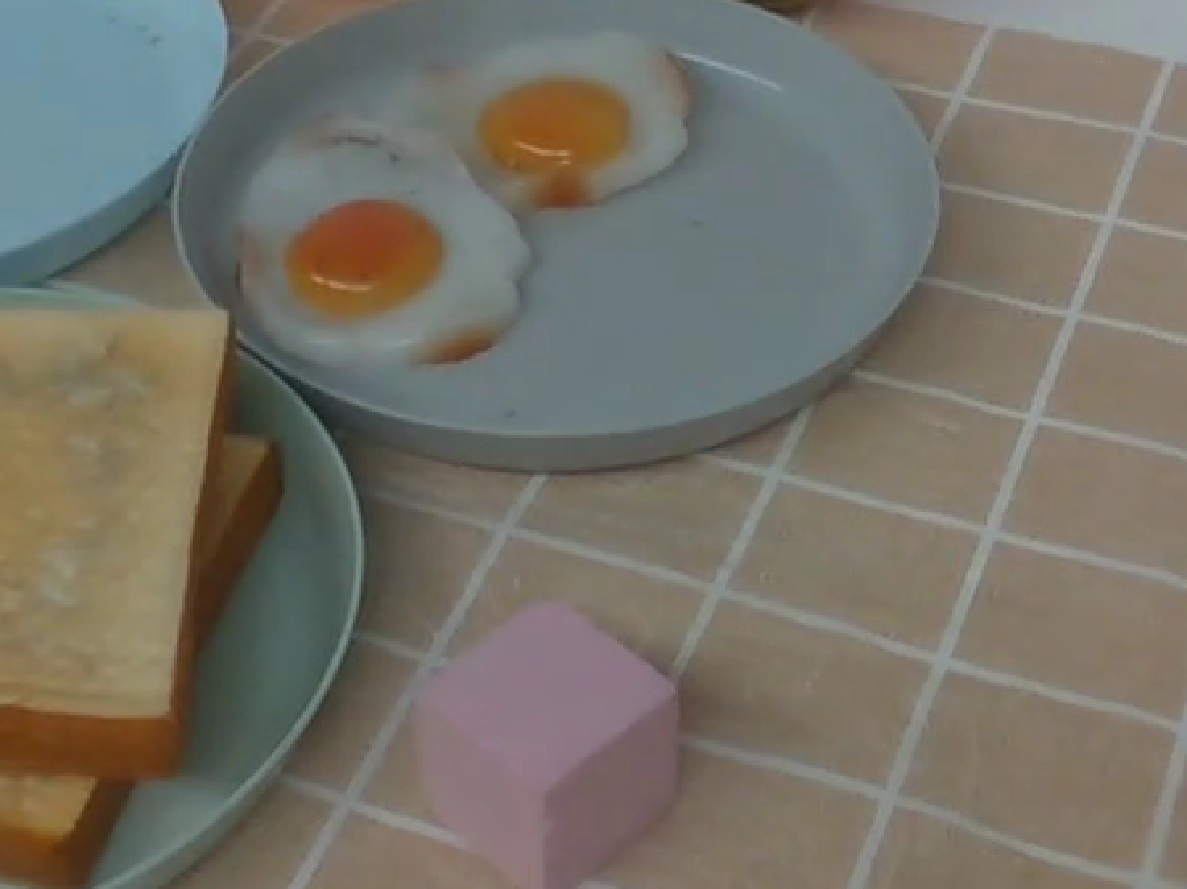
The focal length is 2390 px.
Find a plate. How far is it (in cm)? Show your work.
Location: (710, 294)
Edges: (175, 224), (937, 224)
Size in the image = 937 - 175 = 762 px
Real size: about 18.3 cm
Distance = focal length * real size / size in the image = 2390 * 18.3 / 762 = 57.4 cm
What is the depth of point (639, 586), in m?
0.501
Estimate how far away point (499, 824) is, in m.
0.437
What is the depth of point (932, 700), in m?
0.475
